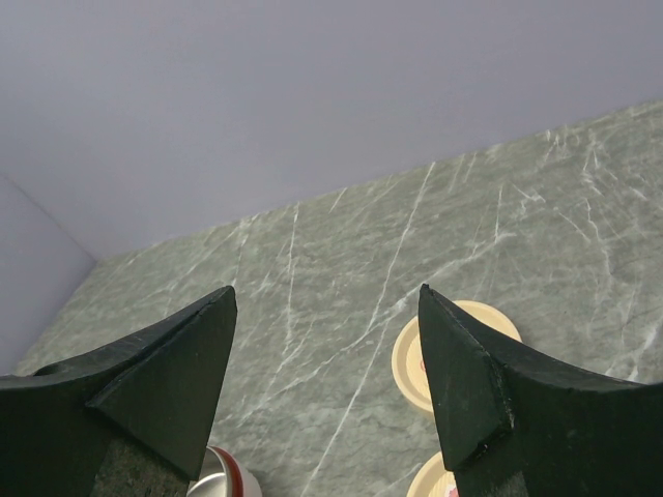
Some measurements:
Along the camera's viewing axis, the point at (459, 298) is 42 centimetres out.
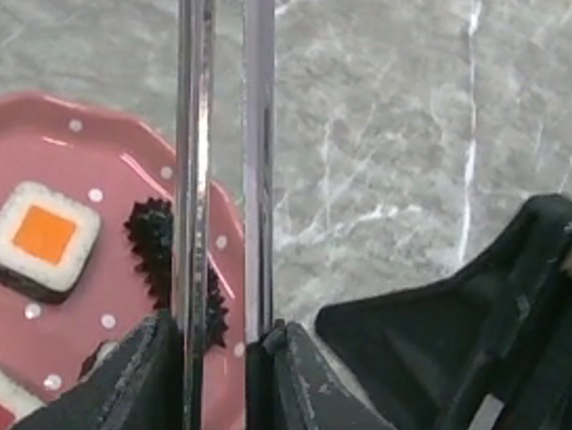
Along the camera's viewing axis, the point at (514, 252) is 25 centimetres out.
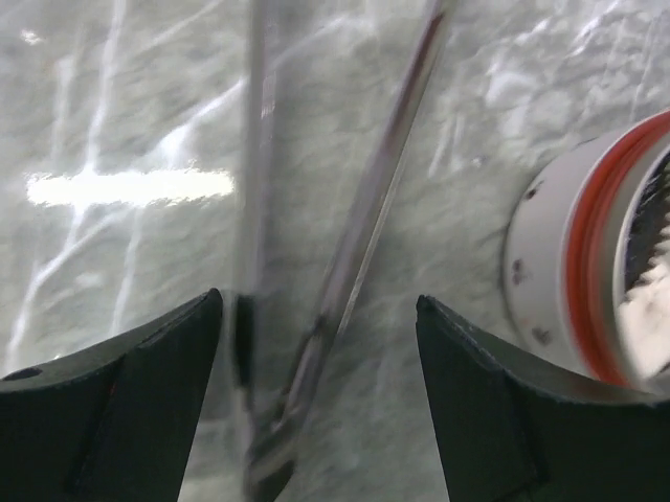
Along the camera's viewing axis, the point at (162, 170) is 15 centimetres out.
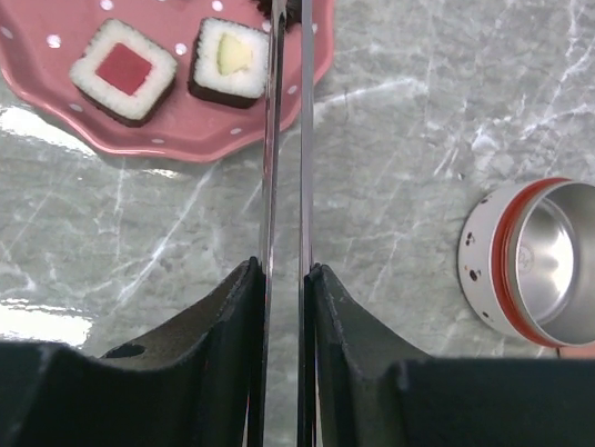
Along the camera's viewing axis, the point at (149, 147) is 23 centimetres out.
